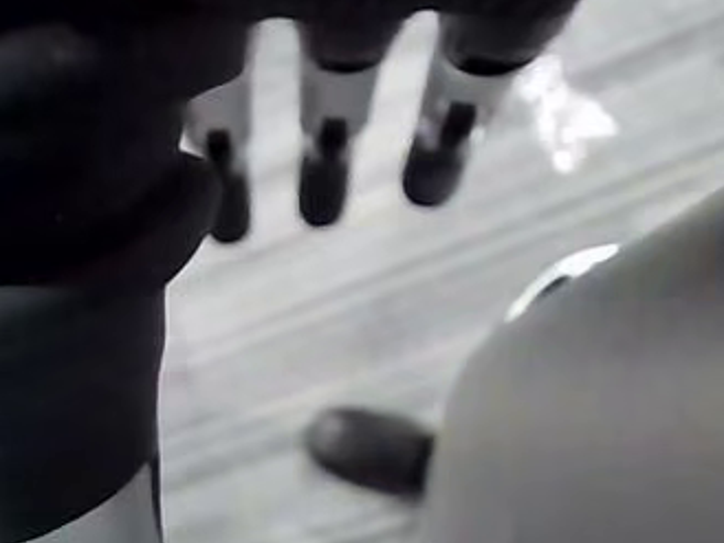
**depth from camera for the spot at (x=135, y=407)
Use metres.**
I'd say 0.078 m.

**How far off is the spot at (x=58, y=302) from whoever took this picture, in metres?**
Looks like 0.059 m.

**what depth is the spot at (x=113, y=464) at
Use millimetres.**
I'd estimate 79 mm.

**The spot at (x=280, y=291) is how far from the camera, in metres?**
It's about 0.548 m away.

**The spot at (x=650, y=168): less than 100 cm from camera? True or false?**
True.

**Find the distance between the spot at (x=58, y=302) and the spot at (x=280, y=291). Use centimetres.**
I'd say 49.0 cm.

